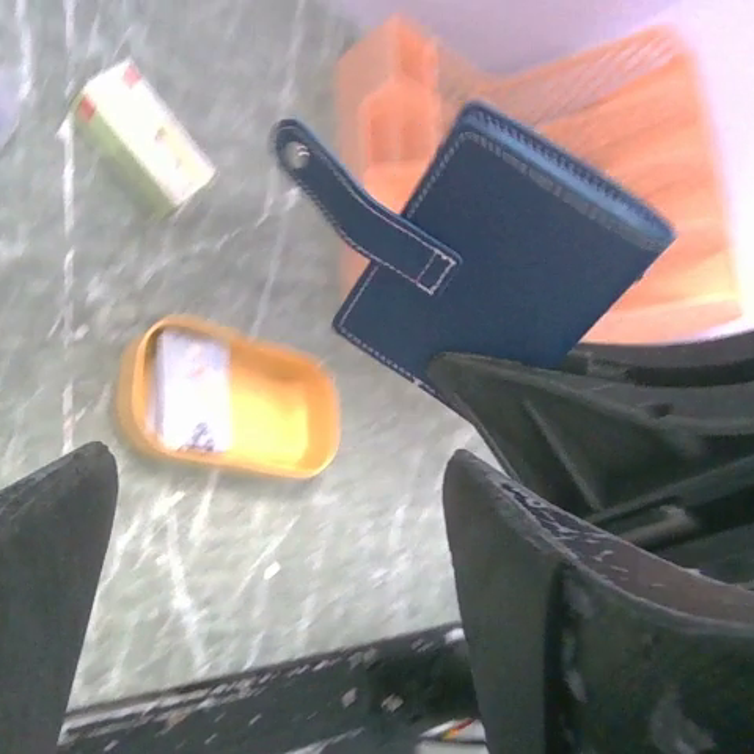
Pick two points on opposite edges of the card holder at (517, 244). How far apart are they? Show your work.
Real span ~ 9.8 cm
Opposite edges: (364, 349), (514, 123)
Span in the image = sqrt((514 - 364)**2 + (349 - 123)**2) = 271 px
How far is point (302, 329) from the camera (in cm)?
64.6
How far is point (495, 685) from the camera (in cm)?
10.9
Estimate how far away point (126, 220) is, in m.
0.542
